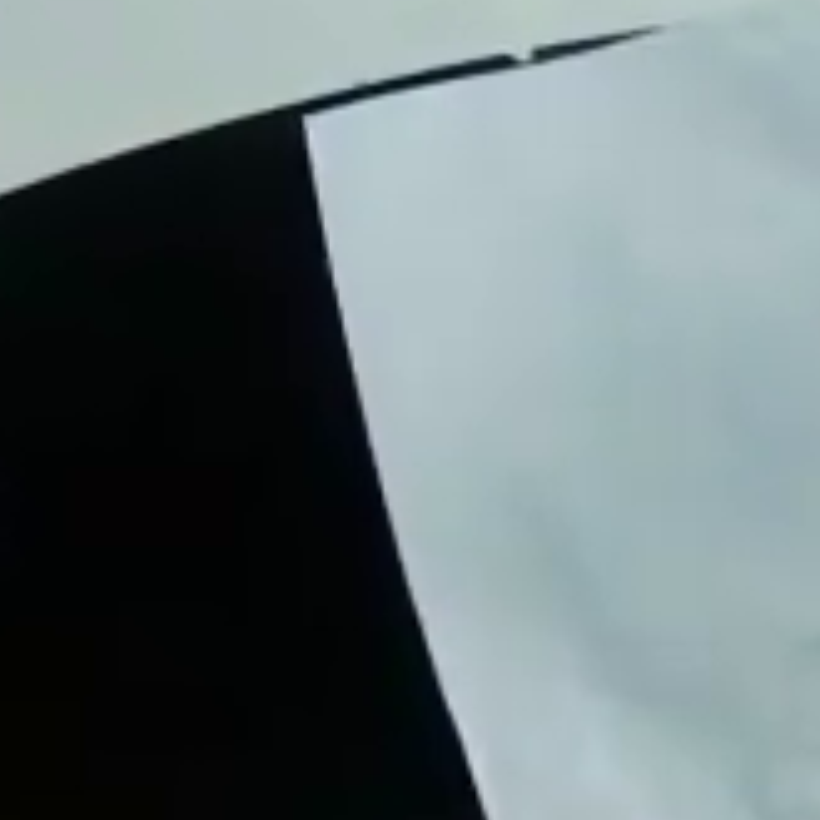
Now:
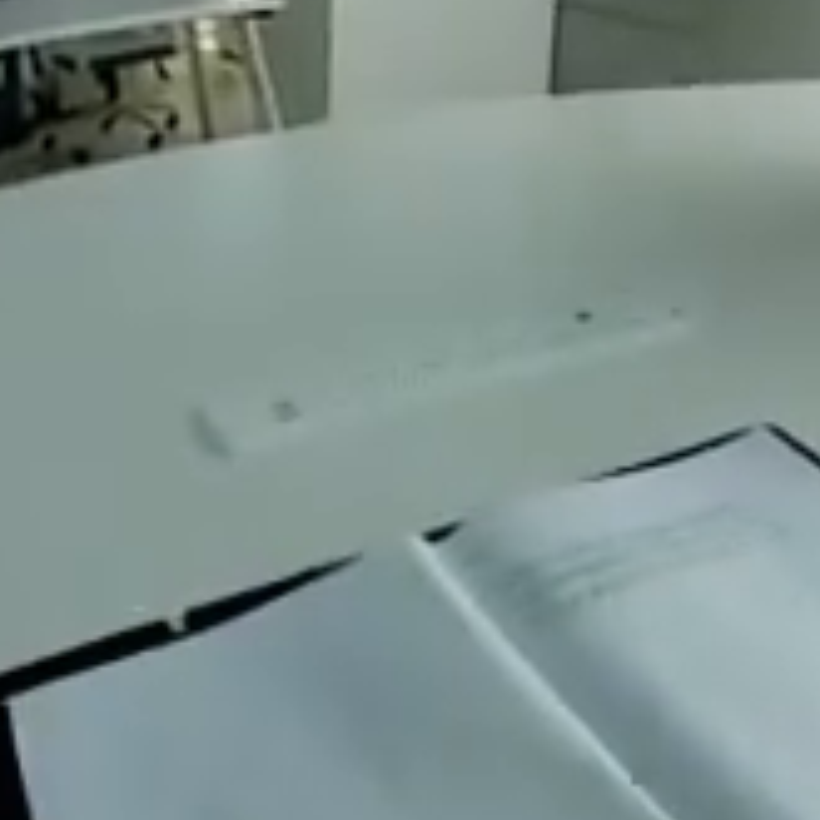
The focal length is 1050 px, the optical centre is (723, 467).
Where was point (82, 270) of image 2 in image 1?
out of view
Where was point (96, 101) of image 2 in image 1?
out of view
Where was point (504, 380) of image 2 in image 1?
out of view
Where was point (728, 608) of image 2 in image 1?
out of view
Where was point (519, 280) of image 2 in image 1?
out of view
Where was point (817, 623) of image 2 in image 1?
out of view
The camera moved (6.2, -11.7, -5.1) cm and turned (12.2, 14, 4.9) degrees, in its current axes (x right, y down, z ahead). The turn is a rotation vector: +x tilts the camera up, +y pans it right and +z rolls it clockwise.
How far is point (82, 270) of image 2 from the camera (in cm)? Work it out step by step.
In image 1: out of view, so can't triangulate
Depth by eye ≈ 64.6 cm
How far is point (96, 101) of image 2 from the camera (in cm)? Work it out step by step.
In image 1: out of view, so can't triangulate
Depth by eye ≈ 357.2 cm
